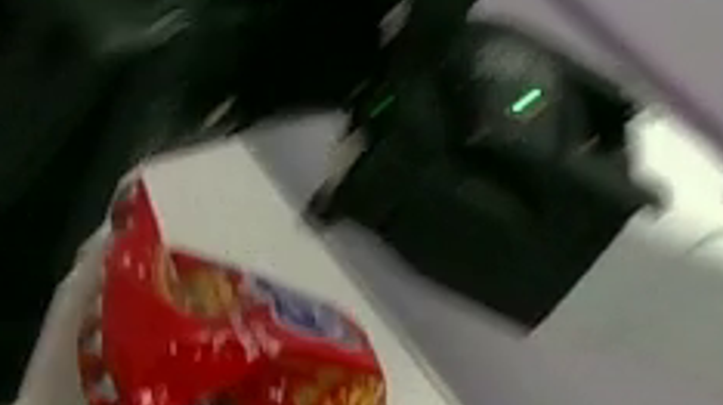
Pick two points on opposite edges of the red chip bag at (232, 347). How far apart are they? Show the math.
Physical span: about 17.5 cm
Endpoints: (92, 303), (384, 395)
Apparent span = sqrt((384 - 92)^2 + (395 - 303)^2) = 306 px
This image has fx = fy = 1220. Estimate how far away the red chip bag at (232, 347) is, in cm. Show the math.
Distance from the camera = focal length * physical span / apparent span = 1220 * 17.5 / 306 = 69.8 cm
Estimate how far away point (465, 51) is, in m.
0.342
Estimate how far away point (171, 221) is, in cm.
84.6
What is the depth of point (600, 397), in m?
0.919
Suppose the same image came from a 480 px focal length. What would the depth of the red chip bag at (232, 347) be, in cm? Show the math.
Distance from the camera = focal length * physical span / apparent span = 480 * 17.5 / 306 = 27.5 cm
